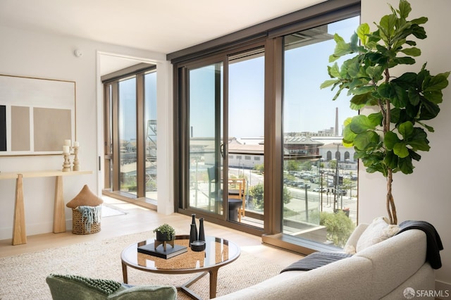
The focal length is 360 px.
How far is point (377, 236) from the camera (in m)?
2.266
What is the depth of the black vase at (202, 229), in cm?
292.8
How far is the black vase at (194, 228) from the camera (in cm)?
292.2
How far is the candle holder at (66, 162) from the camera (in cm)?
459.6
